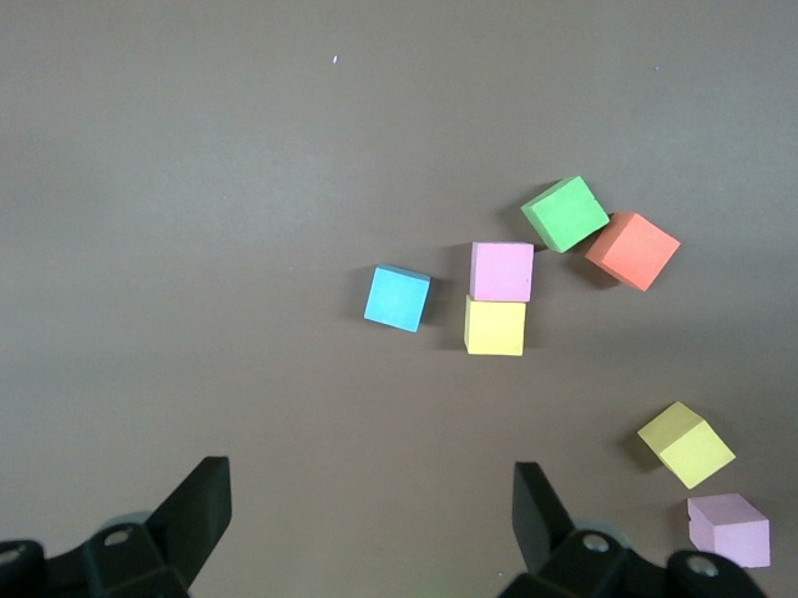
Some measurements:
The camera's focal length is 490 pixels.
The end effector points straight at the yellow block at pixel (494, 324) after shifting 10.9 centimeters to the right and 0.8 centimeters up.
The distance separating the light-blue cube from the fingertips is 37.7 centimeters.
For the fingertips to be even with the yellow block at pixel (494, 324), the arm must advance 36.6 centimeters.
